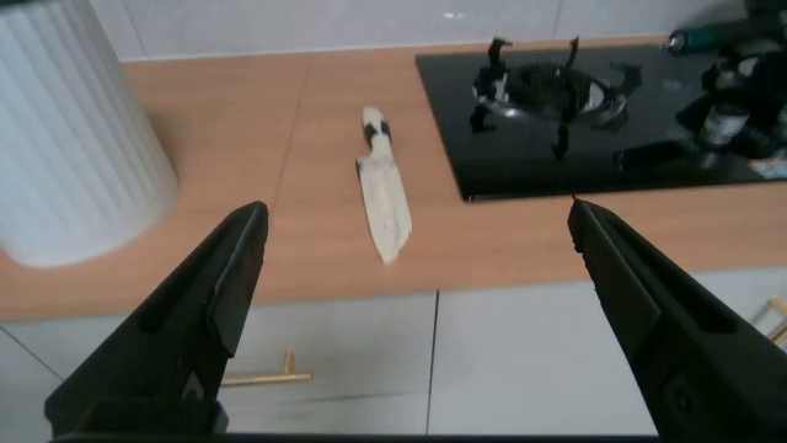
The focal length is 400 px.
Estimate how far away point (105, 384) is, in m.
0.067
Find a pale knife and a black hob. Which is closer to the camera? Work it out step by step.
Pale knife: pixel (383, 190), depth ≈ 42.9 cm
Black hob: pixel (590, 135), depth ≈ 51.3 cm
Compare the depths: 42.9 < 51.3
Closer: pale knife
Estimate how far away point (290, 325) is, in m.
0.381
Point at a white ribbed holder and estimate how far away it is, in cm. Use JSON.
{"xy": [68, 135], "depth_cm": 32.9}
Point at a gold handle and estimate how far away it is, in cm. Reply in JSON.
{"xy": [256, 379], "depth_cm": 43.6}
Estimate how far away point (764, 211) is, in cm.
40.1
